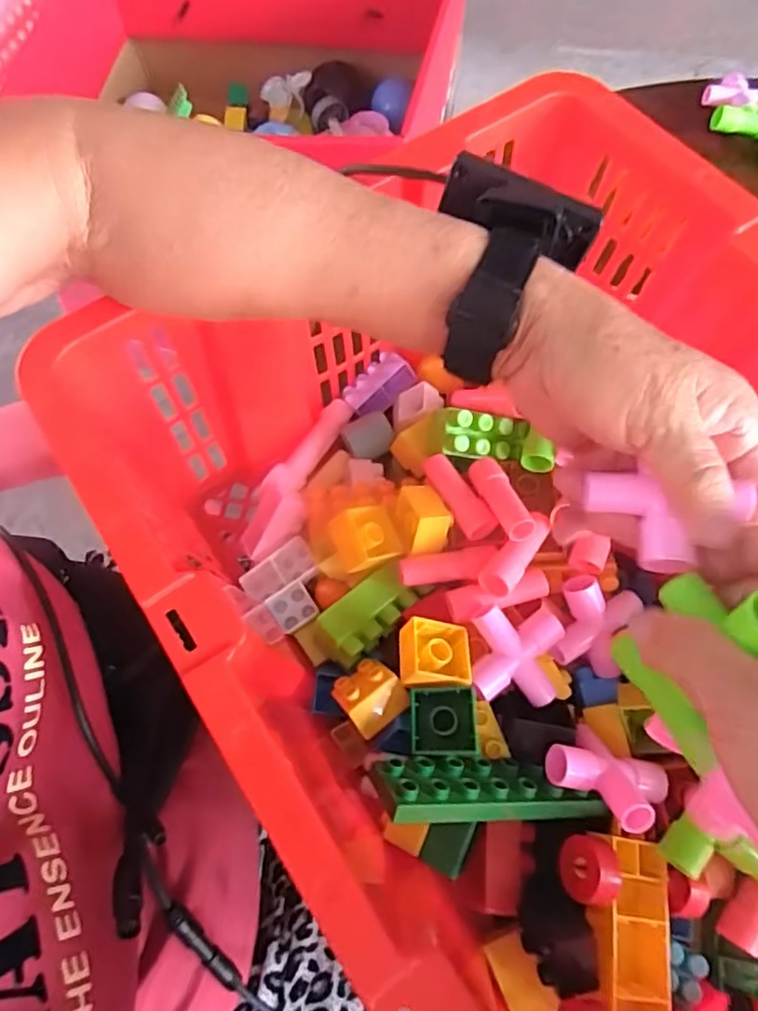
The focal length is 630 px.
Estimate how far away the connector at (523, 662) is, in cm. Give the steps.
Opposite edges: (542, 604), (542, 706)
Physical size ≈ 5.4 cm
Apparent size = 706 - 604 = 102 px
Depth = focal length · physical size / apparent size = 630 · 5.4 / 102 = 33.4 cm
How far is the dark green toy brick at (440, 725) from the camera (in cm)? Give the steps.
Opposite edges: (444, 686), (444, 755)
Physical size ≈ 3.5 cm
Apparent size = 755 - 686 = 69 px
Depth = focal length · physical size / apparent size = 630 · 3.5 / 69 = 32.0 cm
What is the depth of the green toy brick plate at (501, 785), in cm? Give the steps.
Opposite edges: (380, 799), (601, 799)
Physical size ≈ 10.6 cm
Apparent size = 601 - 380 = 221 px
Depth = focal length · physical size / apparent size = 630 · 10.6 / 221 = 30.2 cm
